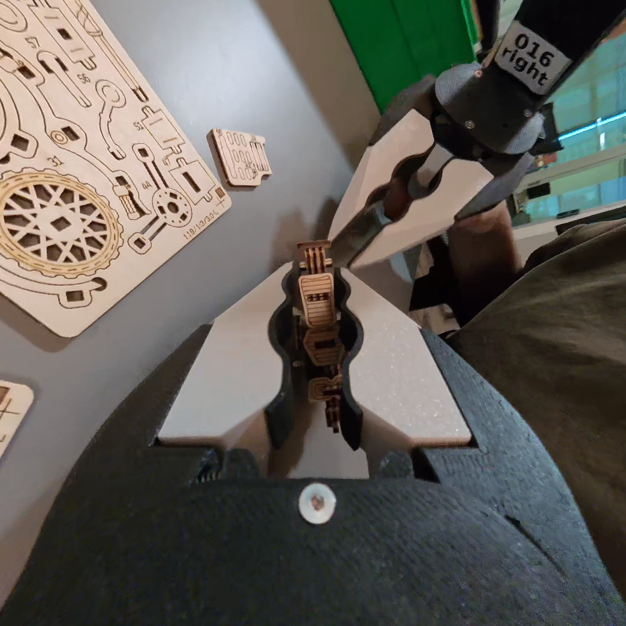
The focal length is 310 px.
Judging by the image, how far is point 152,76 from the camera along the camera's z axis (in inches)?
4.92

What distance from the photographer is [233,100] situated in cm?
16.0

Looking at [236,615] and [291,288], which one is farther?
[291,288]

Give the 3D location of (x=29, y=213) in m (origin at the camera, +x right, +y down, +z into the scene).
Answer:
(-0.082, -0.030, 0.090)

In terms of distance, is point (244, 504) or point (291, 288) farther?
point (291, 288)

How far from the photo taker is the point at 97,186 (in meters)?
0.104

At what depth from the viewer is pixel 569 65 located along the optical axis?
150mm

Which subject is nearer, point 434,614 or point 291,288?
point 434,614

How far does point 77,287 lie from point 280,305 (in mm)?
63

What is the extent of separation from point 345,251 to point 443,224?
76 mm

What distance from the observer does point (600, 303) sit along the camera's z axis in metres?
0.227

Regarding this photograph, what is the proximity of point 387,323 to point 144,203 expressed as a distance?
0.330ft

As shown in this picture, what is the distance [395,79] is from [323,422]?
1.119 ft

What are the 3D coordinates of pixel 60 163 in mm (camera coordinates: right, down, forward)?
(-80, -48, 97)

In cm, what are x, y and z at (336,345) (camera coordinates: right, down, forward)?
(1.1, 1.4, 14.0)

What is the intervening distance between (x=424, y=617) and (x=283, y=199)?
0.183 metres

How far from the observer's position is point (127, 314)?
4.32 inches

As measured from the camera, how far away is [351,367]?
0.081m

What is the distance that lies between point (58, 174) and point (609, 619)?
15.7 cm

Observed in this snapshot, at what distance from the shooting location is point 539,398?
0.206 meters

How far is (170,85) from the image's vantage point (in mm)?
132
